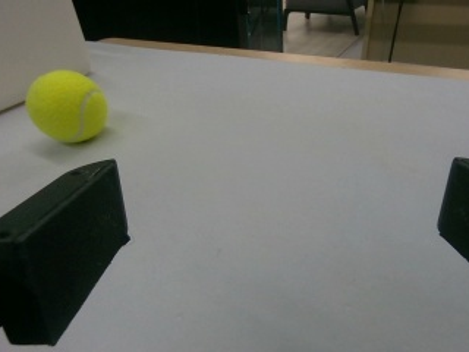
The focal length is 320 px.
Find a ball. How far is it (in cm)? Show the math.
Position in the image: (66, 99)
Edges: (65, 71), (65, 141)
Size in the image = 141 − 71 = 70 px
Physical size ≈ 6.3 cm
Depth = focal length × physical size ÷ size in the image = 320 × 6.3 ÷ 70 = 28.8 cm
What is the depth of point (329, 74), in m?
0.41
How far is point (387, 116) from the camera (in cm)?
31.0
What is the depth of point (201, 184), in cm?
24.4
